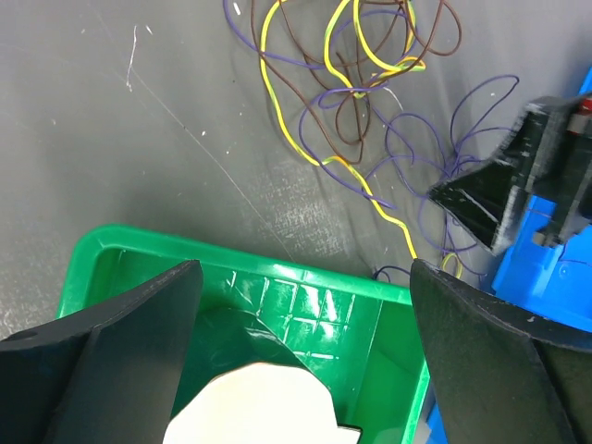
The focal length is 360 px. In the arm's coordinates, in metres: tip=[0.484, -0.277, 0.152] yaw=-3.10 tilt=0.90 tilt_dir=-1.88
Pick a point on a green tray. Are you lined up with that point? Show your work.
Green tray: at (229, 254)
Where the gripper would land if lowered straight down: (259, 251)
Offset right in the image ≈ -0.018 m
Offset up in the image ≈ -0.001 m
Image right, in the arm's axes = (cos(yaw), sin(yaw)) = (cos(-3.10), sin(-3.10)) = (-0.999, -0.042)
Image up, in the arm's axes = (-sin(yaw), cos(yaw)) = (0.042, -0.999)
Move = offset right × image right + offset up × image up = -0.018 × (-0.999, -0.042) + (-0.001) × (0.042, -0.999) = (0.018, 0.002) m
Target = tip + move = (0.484, -0.277) + (0.018, 0.002) = (0.502, -0.275) m
Distance to move = √(0.018² + 0.002²) = 0.018 m
Lined up (within 0.02 m)? 0.018 < 0.02, so yes
